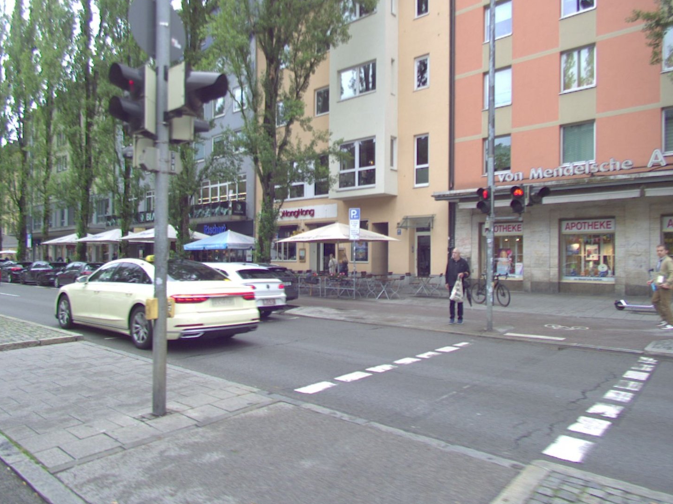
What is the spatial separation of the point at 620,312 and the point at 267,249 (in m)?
14.2

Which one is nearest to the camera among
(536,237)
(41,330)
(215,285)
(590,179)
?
(215,285)

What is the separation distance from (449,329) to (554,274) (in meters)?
10.2

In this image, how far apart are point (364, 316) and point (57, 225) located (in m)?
51.1

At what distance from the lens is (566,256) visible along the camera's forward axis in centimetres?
1972

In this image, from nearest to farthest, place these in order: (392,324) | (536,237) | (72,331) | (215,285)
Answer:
(215,285)
(72,331)
(392,324)
(536,237)

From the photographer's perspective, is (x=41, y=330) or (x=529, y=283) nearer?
(x=41, y=330)

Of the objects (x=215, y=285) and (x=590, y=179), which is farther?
(x=590, y=179)

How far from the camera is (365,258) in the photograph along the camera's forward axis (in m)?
25.3

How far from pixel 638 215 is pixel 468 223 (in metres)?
6.40

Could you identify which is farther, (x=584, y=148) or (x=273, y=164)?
(x=584, y=148)

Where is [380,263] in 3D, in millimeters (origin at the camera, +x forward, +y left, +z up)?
(25389, -2355, -589)

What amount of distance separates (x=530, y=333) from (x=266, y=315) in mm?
5789

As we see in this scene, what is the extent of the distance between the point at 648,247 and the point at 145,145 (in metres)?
18.1

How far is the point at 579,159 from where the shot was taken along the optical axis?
60.9 ft

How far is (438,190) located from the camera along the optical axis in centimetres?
2229

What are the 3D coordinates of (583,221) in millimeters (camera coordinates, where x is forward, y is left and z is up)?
(18600, -9633, 1171)

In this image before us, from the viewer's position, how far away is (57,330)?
9.33 meters

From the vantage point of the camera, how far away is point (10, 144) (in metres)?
43.6

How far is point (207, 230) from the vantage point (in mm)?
33590

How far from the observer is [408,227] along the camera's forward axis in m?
22.4

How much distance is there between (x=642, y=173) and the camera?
15564 millimetres

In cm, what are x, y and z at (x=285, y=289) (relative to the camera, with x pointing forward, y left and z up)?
(1070, 117, -84)
